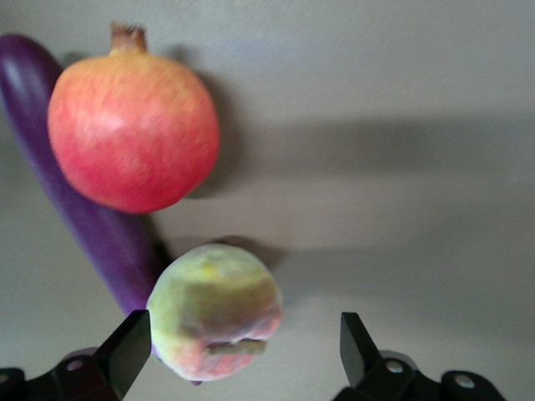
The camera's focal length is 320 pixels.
> With x increasing to the right across the image, is the x-coordinate of the eggplant less than that of the fruit at (214,307)? Format: JSON
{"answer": "yes"}
> To stop the eggplant from being pushed sideways into the fruit at (214,307), which side of the eggplant should a stopper go on, right or left, as the camera sees it? Format: JSON
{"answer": "right"}
